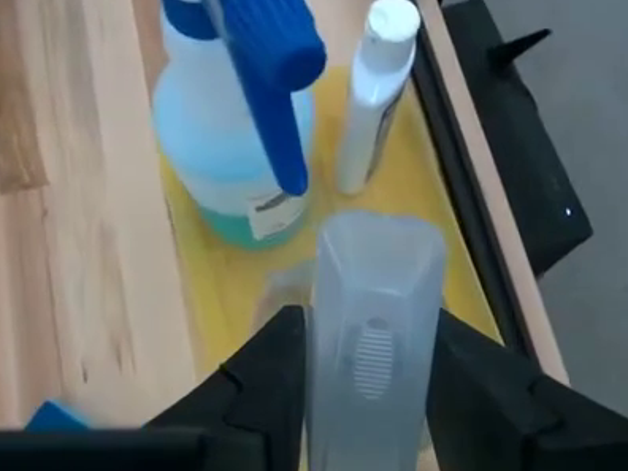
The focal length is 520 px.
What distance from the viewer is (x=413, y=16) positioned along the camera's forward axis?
256 millimetres

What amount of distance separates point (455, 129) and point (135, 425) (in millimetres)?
335

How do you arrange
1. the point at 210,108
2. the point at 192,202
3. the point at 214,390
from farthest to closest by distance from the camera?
the point at 192,202
the point at 210,108
the point at 214,390

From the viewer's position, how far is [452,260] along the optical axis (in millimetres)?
408

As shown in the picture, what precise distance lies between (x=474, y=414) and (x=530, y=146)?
808 mm

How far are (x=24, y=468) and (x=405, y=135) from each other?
423 mm

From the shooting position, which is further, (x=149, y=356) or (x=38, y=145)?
(x=38, y=145)

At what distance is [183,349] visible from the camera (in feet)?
1.275

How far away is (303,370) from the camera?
0.084m

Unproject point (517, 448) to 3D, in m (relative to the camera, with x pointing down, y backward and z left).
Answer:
(0.026, -0.062, -0.025)

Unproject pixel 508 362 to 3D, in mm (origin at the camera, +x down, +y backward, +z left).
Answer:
(19, -78, -30)

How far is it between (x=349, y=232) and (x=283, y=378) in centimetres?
3.1

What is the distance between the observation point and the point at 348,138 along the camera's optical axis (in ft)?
1.109

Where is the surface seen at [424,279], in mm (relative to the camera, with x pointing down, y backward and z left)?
(7, -87, -19)

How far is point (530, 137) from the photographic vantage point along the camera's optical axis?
80.5cm

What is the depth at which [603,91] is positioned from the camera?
136.8 centimetres

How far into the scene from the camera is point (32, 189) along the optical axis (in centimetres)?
42.0

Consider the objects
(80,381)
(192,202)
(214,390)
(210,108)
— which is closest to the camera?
(214,390)

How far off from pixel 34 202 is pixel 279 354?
40.5cm

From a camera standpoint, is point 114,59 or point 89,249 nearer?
point 89,249

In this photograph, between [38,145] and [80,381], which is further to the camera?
[38,145]

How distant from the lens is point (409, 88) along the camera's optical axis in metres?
0.446

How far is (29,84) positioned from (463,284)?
0.401 meters
